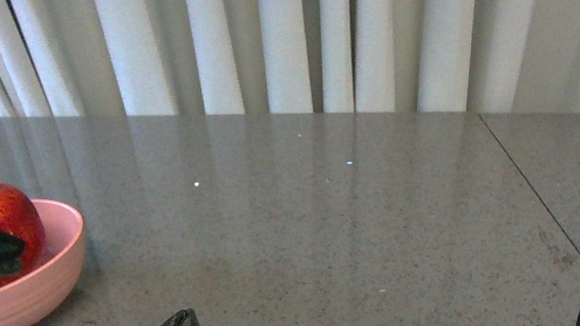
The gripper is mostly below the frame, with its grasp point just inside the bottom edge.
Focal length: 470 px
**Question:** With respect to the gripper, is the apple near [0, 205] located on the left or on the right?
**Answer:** left

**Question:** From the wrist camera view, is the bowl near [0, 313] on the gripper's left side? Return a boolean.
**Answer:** true

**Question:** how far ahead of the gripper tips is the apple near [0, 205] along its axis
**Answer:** 20.3 centimeters

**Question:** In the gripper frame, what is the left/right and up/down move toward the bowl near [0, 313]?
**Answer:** 21.8 centimeters to the left, 12.9 centimeters down

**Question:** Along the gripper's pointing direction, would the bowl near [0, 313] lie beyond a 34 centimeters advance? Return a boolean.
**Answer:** false

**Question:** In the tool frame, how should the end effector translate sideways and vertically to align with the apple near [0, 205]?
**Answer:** 24.0 centimeters to the left, 8.5 centimeters down

